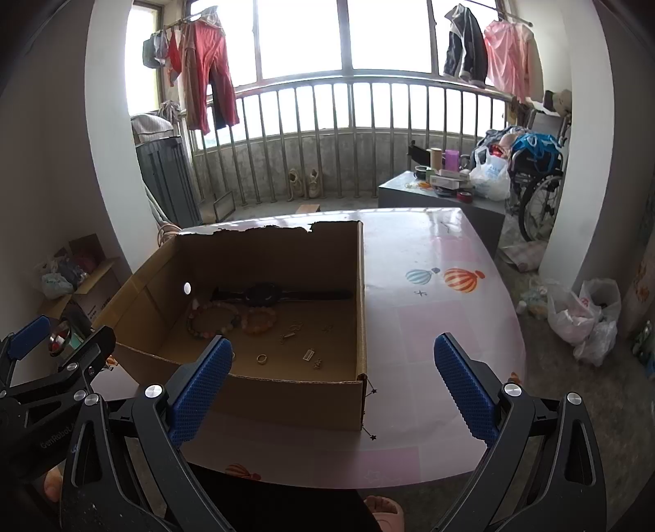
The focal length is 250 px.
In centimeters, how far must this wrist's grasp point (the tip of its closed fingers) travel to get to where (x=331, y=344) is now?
18.5

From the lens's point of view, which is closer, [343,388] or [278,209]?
[343,388]

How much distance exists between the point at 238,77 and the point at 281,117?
0.651 meters

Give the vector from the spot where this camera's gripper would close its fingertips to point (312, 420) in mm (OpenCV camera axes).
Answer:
(-20, 97, 66)

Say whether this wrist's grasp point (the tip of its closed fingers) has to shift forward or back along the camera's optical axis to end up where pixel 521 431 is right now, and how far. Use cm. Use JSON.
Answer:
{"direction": "back", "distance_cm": 8.7}

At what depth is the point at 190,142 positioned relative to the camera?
73.17 inches

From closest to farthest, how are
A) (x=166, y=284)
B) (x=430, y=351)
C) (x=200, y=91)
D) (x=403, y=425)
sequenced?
(x=403, y=425) → (x=430, y=351) → (x=166, y=284) → (x=200, y=91)

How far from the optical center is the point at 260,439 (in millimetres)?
205

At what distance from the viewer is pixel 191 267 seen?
15.12 inches

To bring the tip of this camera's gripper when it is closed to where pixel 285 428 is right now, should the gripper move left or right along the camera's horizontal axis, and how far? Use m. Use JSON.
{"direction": "left", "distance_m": 0.050}

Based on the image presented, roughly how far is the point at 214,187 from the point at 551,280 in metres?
2.618

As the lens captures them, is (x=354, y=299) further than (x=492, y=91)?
No

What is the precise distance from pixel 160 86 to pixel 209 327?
259.6 centimetres

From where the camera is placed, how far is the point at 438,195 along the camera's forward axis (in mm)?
919

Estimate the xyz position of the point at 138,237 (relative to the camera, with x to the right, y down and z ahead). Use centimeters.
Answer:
(-94.4, -15.5, 94.4)

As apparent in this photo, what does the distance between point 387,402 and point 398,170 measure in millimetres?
1990

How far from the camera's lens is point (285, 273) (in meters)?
0.373

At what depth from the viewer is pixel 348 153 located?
1.872 m

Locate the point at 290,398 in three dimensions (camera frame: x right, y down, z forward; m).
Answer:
(-0.032, 0.095, 0.167)

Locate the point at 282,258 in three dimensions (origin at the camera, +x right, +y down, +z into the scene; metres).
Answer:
(-0.074, -0.017, 0.358)

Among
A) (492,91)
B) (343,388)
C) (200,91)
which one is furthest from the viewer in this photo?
(492,91)

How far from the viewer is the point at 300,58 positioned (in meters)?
1.539

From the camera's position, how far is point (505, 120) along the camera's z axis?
151.0 cm

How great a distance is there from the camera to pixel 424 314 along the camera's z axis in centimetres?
33.3

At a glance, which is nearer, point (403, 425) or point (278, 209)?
point (403, 425)

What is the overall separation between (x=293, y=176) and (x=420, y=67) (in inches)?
57.85

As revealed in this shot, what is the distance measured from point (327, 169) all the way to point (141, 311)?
6.284 ft
